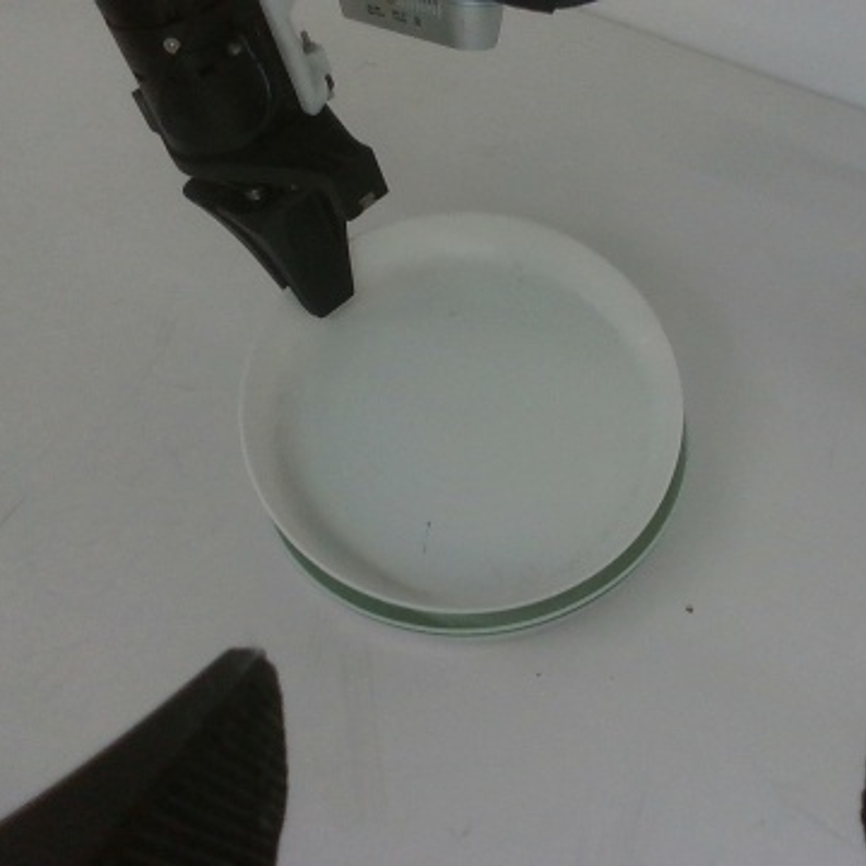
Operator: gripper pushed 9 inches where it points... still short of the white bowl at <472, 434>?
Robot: yes
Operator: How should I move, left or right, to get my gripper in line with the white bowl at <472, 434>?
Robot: For the white bowl at <472, 434>, it's left.
